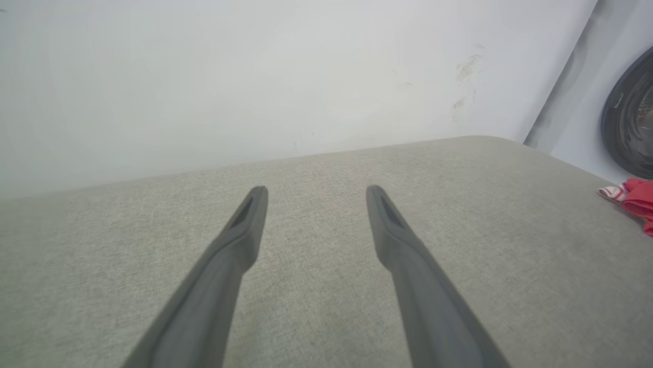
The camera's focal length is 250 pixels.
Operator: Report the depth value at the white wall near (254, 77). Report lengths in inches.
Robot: 16.9 in
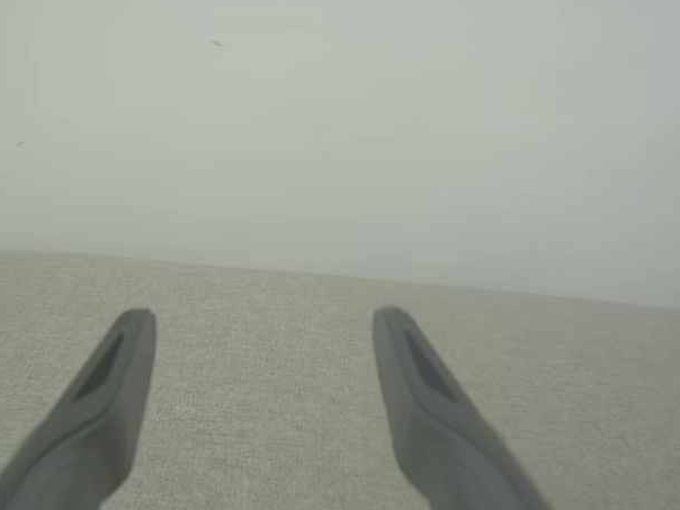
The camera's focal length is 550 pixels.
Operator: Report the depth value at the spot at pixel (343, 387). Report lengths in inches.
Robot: 12.8 in
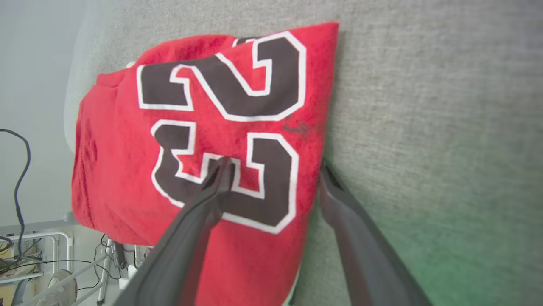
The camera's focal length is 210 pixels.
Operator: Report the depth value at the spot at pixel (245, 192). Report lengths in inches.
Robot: 4.0 in
